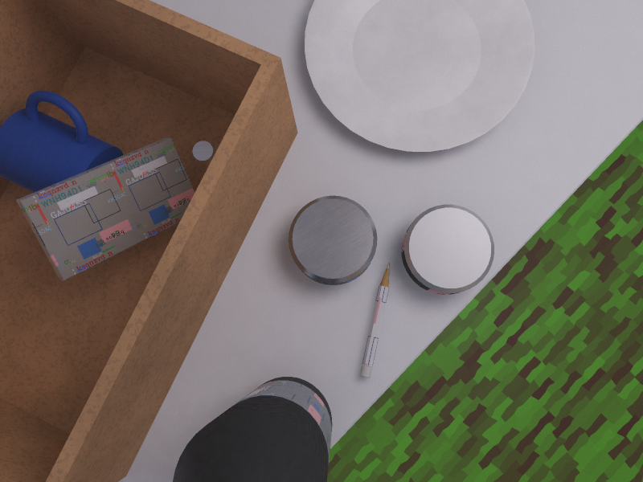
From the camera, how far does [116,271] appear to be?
0.582 metres

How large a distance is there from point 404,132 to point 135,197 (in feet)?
0.883

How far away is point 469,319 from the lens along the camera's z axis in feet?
3.969

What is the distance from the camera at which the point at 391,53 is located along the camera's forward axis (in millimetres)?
605

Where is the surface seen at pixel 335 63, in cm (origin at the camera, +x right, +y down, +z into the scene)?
(1.5, -18.4, 59.8)

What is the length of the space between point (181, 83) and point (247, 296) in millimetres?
226

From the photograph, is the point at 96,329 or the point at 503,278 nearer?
the point at 96,329

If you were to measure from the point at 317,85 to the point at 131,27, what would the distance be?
186 millimetres

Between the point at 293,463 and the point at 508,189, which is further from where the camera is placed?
the point at 508,189

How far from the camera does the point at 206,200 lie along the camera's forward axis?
41.8 cm

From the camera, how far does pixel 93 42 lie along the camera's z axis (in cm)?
58.9

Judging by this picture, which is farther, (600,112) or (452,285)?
(600,112)

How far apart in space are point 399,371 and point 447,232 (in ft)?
0.469

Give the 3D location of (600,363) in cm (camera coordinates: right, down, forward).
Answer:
(57.6, 25.3, 118.7)

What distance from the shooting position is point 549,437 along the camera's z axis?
46.05 inches

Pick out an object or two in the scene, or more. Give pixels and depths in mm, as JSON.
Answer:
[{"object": "can", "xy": [333, 240], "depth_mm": 547}, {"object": "mug", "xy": [48, 145], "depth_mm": 528}, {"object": "pencil", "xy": [375, 325], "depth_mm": 559}, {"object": "box", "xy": [109, 207], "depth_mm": 516}]

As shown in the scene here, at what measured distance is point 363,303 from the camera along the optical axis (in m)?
0.572

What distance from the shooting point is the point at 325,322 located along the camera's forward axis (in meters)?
0.571
